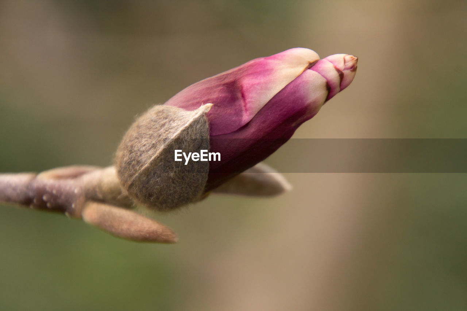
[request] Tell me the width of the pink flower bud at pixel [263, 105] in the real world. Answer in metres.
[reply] 0.017 m
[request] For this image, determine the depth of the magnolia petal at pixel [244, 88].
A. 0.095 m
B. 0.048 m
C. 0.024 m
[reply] A.
